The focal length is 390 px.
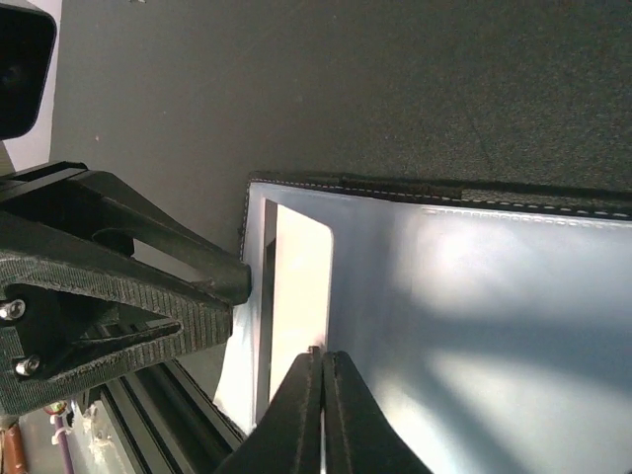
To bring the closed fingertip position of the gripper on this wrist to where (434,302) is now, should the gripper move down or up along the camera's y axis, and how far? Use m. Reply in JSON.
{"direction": "up", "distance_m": 0.018}

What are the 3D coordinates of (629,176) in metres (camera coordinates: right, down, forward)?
(0.061, -0.012, 0.074)

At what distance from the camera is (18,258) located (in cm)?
10.5

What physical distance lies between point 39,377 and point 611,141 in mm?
167

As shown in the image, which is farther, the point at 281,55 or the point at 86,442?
the point at 86,442

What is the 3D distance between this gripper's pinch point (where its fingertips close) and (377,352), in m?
0.02

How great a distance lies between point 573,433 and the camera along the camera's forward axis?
0.240 feet

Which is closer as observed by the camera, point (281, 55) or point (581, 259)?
point (581, 259)

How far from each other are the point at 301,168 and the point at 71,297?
0.11 meters

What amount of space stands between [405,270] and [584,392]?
0.04m

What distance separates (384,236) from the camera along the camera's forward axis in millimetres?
106

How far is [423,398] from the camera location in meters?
0.10

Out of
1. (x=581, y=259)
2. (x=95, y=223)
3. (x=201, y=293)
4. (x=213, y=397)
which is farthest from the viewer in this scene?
(x=213, y=397)

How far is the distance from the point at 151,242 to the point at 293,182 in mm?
59

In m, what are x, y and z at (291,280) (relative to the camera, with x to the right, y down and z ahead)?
(-0.007, 0.014, 0.127)

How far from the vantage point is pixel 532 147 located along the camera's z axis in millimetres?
87

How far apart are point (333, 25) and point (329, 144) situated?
4.2cm

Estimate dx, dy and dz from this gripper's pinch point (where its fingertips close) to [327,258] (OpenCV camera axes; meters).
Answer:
(0.002, -0.027, 0.018)

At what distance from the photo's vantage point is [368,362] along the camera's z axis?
110mm

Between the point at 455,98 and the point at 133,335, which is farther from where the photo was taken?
the point at 133,335

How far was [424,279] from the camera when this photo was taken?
9.6cm

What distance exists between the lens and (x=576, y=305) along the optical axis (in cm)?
7.4

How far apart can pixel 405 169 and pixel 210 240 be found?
0.379 feet

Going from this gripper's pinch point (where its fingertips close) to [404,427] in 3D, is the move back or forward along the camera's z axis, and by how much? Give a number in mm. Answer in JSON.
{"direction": "back", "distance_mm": 35}

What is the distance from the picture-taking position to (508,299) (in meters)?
0.08

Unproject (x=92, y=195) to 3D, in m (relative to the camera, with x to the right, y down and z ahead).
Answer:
(-0.082, -0.016, 0.143)

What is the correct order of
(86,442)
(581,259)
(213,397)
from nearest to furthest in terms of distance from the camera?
1. (581,259)
2. (213,397)
3. (86,442)
